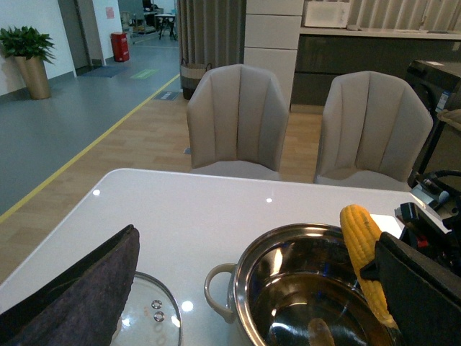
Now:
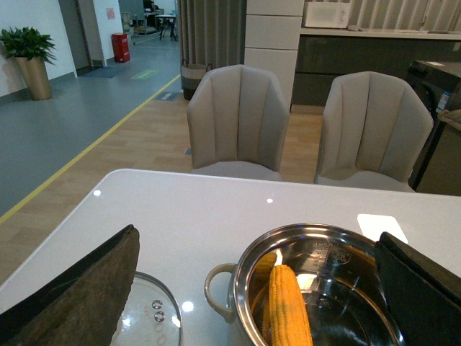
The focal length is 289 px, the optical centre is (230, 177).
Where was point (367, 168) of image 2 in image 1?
[367, 167]
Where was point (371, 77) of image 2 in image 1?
[370, 77]
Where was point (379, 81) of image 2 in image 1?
[378, 81]
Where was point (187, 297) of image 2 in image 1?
[187, 297]
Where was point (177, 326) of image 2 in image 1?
[177, 326]
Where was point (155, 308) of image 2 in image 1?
[155, 308]
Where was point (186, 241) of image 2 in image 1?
[186, 241]
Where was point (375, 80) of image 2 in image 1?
[375, 79]
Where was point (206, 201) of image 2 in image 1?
[206, 201]
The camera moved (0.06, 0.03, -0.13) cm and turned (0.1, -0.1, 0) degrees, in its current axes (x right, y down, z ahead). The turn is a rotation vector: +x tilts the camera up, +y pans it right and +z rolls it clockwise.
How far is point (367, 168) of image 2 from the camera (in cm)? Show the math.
In image 1: (367, 167)
Lens distortion: small
With the camera's turn undone = (367, 167) rotated by (-0.1, 0.1, 0) degrees = (368, 167)
Parallax in x = 368 − 367 = 1 px, too small to triangulate
Depth by eye ≈ 142.9 cm
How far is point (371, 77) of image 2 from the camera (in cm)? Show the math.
In image 1: (370, 77)
Lens distortion: small
With the camera's turn undone = (370, 77) rotated by (-0.1, 0.1, 0) degrees = (371, 77)
Parallax in x = 371 − 371 = 0 px, too small to triangulate
Depth by eye ≈ 124.8 cm
